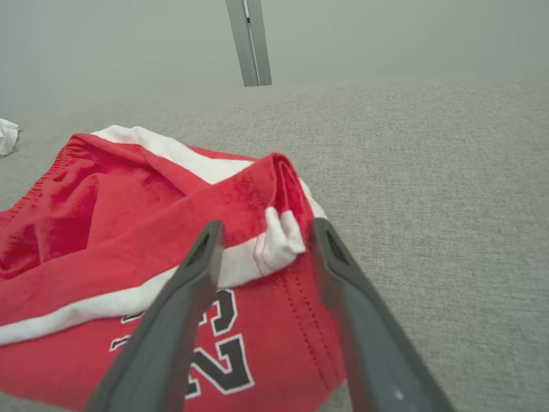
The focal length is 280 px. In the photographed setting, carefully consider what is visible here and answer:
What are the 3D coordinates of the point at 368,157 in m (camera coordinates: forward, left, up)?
(0.226, -0.073, 0.038)

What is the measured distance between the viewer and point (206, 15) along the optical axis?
625 mm

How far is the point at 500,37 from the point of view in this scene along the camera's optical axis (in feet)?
1.87

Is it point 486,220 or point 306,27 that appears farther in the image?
point 306,27

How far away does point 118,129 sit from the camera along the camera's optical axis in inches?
9.43

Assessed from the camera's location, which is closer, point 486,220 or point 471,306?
point 471,306

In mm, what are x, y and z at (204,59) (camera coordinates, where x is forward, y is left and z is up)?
(694, 175, 369)

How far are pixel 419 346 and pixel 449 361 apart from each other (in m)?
0.01

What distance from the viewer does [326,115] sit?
284 mm

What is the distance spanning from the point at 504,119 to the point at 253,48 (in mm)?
570

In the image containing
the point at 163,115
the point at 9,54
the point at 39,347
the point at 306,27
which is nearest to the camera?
the point at 39,347

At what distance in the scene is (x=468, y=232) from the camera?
16.8cm

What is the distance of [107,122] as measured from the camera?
0.36 meters

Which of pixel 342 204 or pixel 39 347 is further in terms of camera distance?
pixel 342 204

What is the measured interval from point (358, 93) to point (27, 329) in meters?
0.35

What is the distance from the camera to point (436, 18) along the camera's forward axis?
1.859 feet

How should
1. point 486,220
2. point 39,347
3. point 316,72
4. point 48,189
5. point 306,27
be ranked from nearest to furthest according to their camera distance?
point 39,347 < point 486,220 < point 48,189 < point 306,27 < point 316,72

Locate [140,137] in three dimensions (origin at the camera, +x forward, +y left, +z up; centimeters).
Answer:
(21.6, 10.6, 5.4)

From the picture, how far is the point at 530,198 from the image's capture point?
0.18 metres

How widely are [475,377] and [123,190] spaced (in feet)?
0.72

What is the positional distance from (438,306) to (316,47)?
25.29 inches

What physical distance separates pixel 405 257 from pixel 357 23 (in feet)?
1.98

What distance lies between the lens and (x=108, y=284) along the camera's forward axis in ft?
0.44
